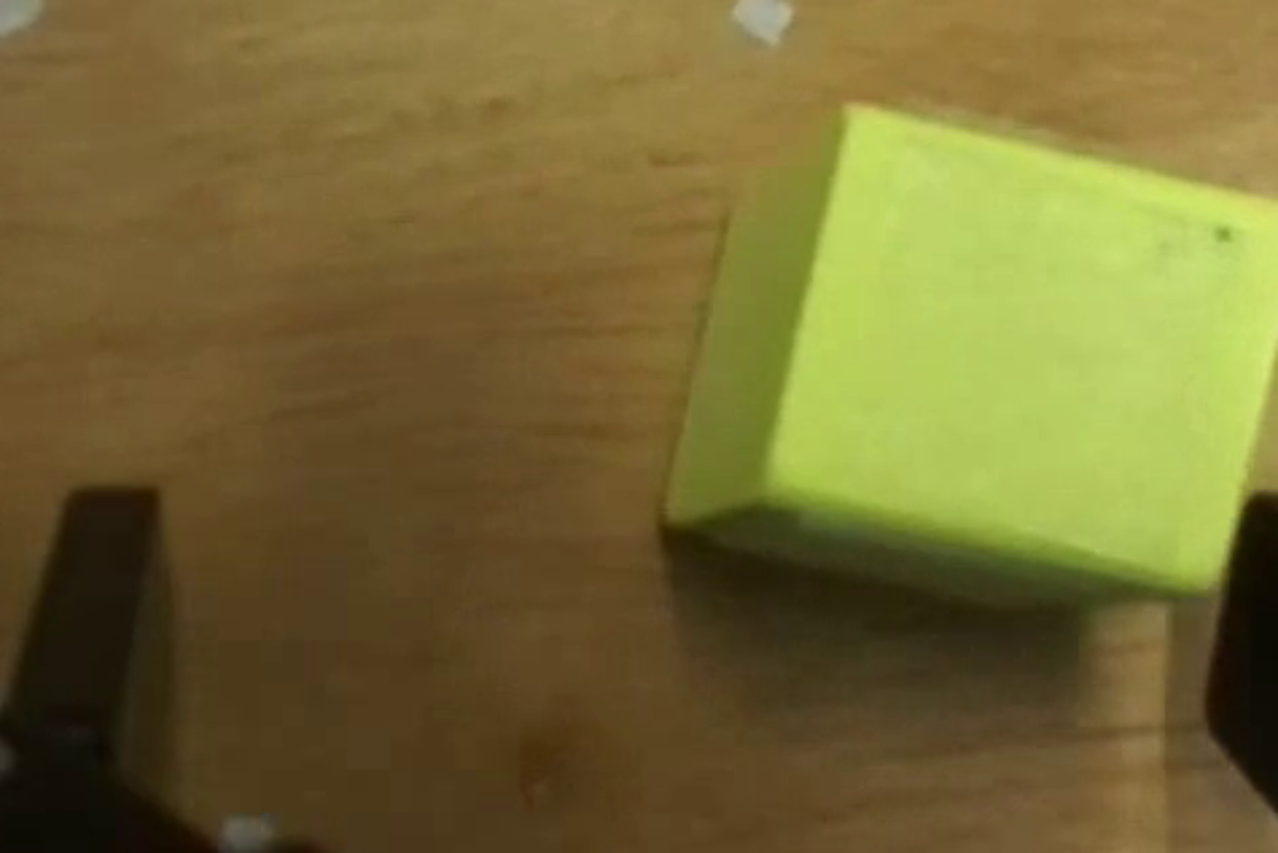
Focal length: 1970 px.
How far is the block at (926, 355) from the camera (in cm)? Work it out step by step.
Actual span ≈ 4.3 cm
Endpoints: (709, 304), (1258, 435)
Span in pixels = √((1258 - 709)² + (435 - 304)²) = 564 px
Depth = focal length × actual span / span in pixels = 1970 × 4.3 / 564 = 15.0 cm
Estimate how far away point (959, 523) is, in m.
0.15
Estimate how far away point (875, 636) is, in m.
0.18
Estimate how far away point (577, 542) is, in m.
0.17
